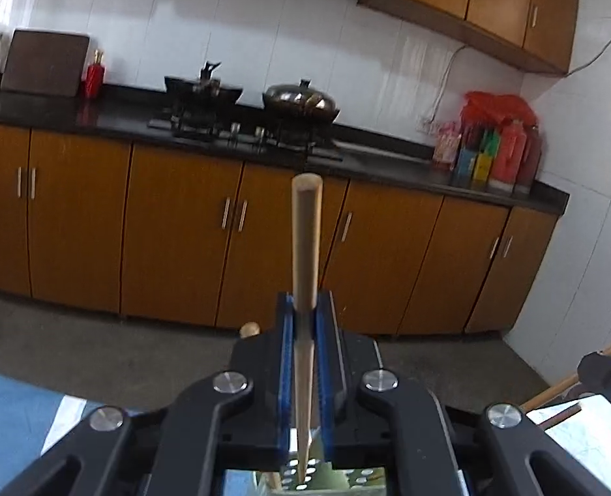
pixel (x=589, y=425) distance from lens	0.52 m
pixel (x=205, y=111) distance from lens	1.43 m
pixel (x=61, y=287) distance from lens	1.33 m
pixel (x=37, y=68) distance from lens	1.38 m
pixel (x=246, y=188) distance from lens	1.34 m
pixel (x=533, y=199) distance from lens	1.77 m
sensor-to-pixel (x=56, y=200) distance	1.19 m
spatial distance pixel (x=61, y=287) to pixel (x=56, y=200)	0.35 m
